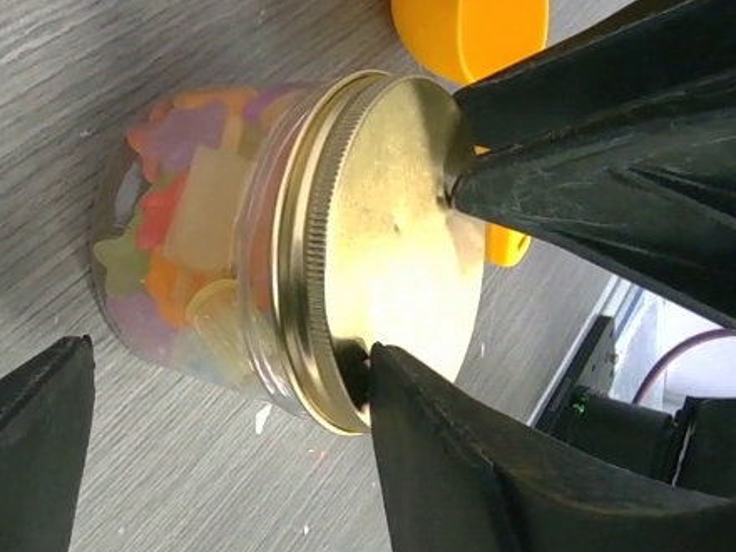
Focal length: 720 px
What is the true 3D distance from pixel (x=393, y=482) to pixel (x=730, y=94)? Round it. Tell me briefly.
Best guess: 10 centimetres.
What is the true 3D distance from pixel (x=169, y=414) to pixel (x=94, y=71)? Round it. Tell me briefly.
Best guess: 10 centimetres.
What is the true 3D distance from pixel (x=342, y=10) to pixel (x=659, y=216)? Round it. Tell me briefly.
Best guess: 12 centimetres.
